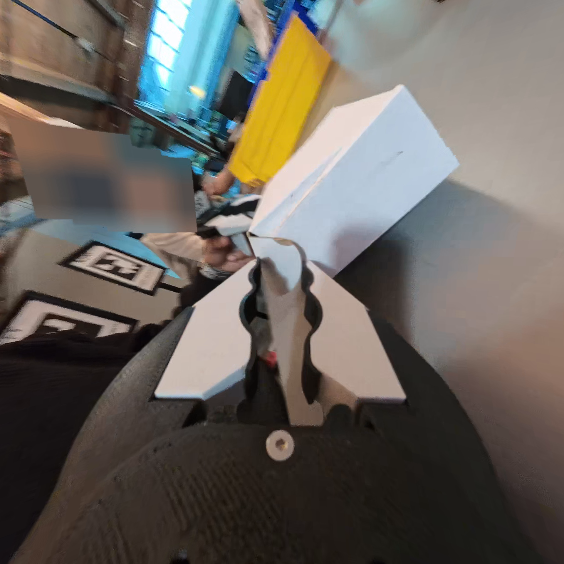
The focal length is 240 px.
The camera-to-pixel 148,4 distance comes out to 421.6 centimetres.
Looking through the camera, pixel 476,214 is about 13.0 centimetres away.
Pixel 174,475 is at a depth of 4.5 centimetres.
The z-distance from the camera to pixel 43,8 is 301.1 centimetres.
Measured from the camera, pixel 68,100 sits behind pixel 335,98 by 352.7 centimetres.
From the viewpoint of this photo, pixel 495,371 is 10.1 centimetres away.
